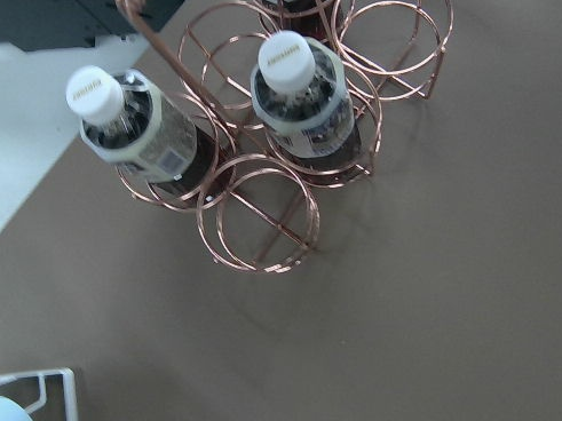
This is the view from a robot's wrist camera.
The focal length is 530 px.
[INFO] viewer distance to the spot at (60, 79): 66.0 centimeters.
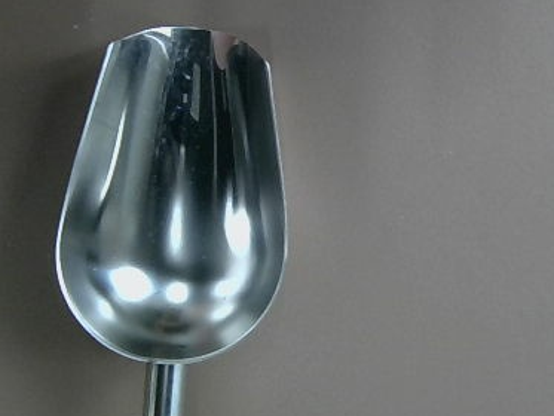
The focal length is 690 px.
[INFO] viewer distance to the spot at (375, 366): 35.7 centimeters.
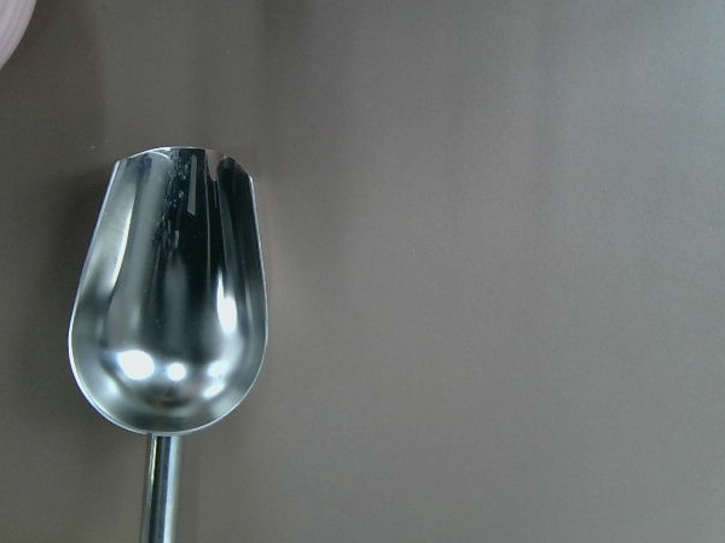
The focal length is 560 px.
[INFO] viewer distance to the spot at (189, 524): 34.4 centimeters.
